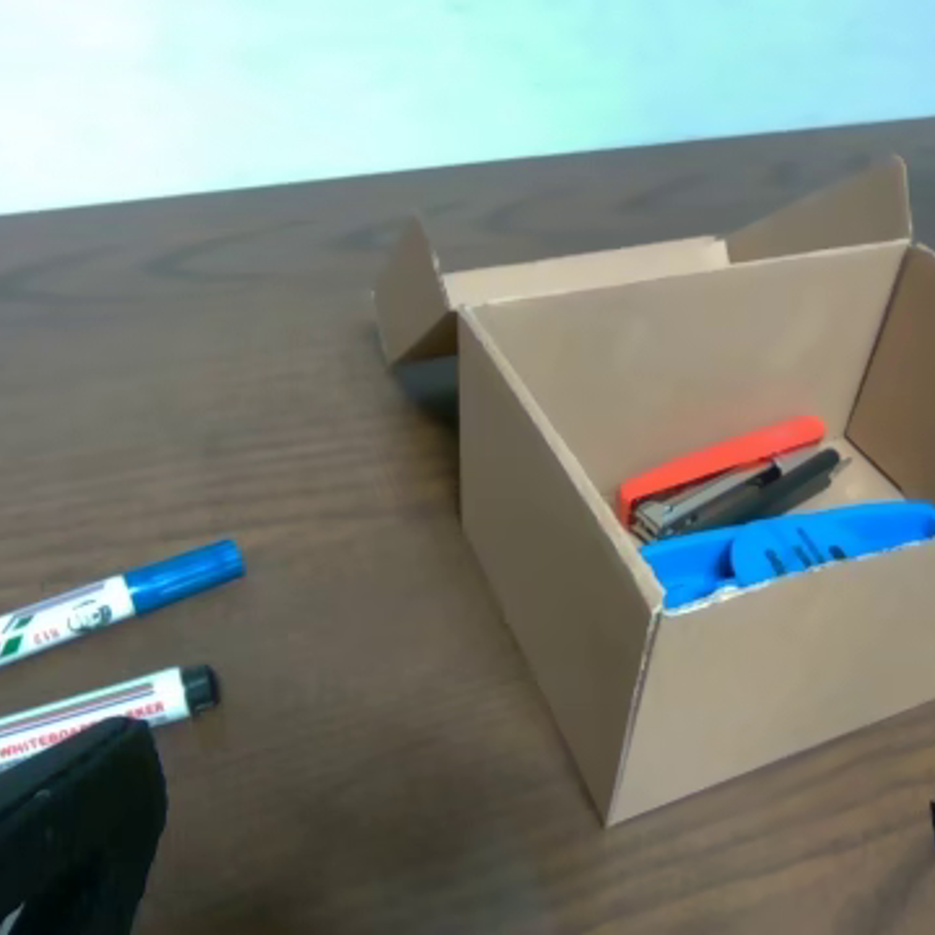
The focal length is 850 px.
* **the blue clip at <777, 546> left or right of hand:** right
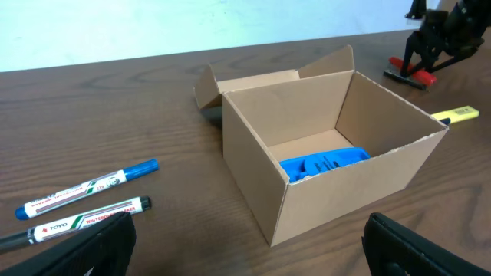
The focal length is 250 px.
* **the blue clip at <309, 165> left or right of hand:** right
